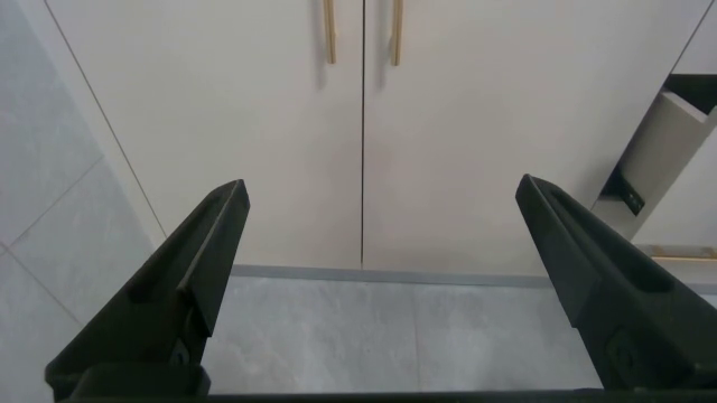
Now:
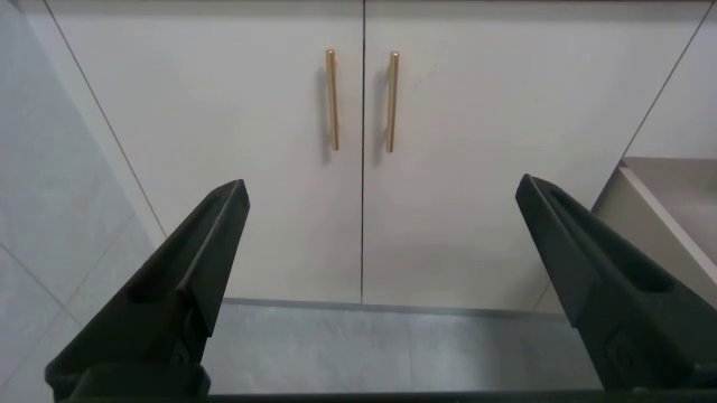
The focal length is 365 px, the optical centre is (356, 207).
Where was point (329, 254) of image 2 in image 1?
[326, 207]
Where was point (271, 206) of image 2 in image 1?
[259, 145]
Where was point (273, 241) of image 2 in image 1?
[262, 191]
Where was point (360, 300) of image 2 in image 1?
[360, 266]
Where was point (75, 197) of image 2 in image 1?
[26, 121]
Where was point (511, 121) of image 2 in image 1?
[539, 27]
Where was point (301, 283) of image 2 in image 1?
[295, 245]
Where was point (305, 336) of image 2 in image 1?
[299, 308]
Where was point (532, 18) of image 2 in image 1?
out of view
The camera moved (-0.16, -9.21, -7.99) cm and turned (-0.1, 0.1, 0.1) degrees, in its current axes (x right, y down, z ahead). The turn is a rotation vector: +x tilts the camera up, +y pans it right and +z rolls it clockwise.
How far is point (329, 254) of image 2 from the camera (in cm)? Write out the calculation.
Same point in image 1: (326, 207)
Lens distortion: small
Without the rotation = (326, 207) rotated by (0.1, -0.1, -0.1) degrees = (325, 206)
Disparity in y = 206 - 254 = -48 px
Pixels from centre = 206 - 207 = -1 px
Depth = (focal length * move down - pixels from centre * move ahead) / disparity = (365 * (-9.21) - (-1) * (-7.99)) / (-48) = (-3361.65 - 7.99) / (-48) = -3369.64 / (-48) = 70.2 cm
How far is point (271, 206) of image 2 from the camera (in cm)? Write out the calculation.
Same point in image 1: (259, 145)
Lens distortion: small
Without the rotation = (259, 145) rotated by (0.1, -0.1, -0.1) degrees = (258, 144)
Disparity in y = 144 - 206 = -62 px
Pixels from centre = 144 - 207 = -63 px
Depth = (focal length * move down - pixels from centre * move ahead) / disparity = (365 * (-9.21) - (-63) * (-7.99)) / (-62) = (-3361.65 - 503.37) / (-62) = -3865.02 / (-62) = 62.3 cm
